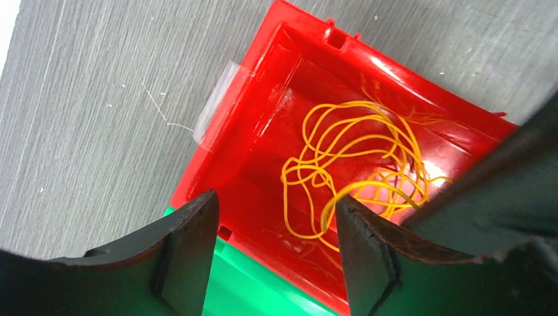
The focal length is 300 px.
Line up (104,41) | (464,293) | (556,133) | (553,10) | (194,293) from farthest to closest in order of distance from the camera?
(104,41) → (553,10) → (194,293) → (556,133) → (464,293)

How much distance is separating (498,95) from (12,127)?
392 mm

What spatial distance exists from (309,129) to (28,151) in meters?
0.256

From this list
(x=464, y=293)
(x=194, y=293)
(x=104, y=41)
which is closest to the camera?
(x=464, y=293)

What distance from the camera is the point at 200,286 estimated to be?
0.116 meters

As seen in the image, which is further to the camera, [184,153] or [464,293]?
[184,153]

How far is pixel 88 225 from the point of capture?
27.3cm

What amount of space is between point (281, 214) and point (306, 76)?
98mm

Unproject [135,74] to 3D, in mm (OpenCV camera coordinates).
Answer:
(-114, -67, 241)

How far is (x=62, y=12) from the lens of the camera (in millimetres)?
245

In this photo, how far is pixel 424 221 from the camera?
0.361 feet

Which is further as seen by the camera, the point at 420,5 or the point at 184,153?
the point at 184,153

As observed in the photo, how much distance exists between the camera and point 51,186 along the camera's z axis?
0.898 ft

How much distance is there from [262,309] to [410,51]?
0.227 meters

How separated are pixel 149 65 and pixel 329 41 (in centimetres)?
16.1

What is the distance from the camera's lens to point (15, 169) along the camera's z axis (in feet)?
0.913

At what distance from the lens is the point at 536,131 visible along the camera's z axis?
0.276 feet

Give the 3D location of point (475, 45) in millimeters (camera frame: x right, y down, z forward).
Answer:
(127, -73, 194)

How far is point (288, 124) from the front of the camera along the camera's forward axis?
0.221 meters

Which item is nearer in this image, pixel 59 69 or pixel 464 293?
pixel 464 293

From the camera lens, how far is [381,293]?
79 millimetres

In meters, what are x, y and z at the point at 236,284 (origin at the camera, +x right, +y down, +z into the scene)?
(-0.036, 0.106, 0.251)

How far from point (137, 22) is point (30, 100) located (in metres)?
0.124
